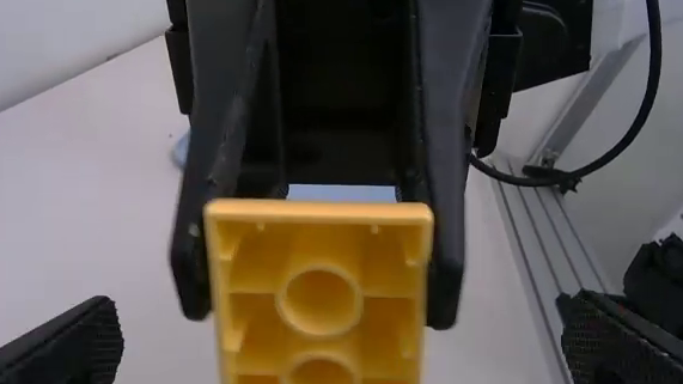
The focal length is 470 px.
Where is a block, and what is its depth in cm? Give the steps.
Position in the image: (321, 318)
Opposite edges: (214, 316), (425, 316)
Size in pixels = 425 - 214 = 211 px
Real size: about 2.9 cm
Distance from the camera = focal length * real size / size in pixels = 470 * 2.9 / 211 = 6.5 cm
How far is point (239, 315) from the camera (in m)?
0.066
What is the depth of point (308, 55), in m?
0.129
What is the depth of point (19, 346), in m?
0.070
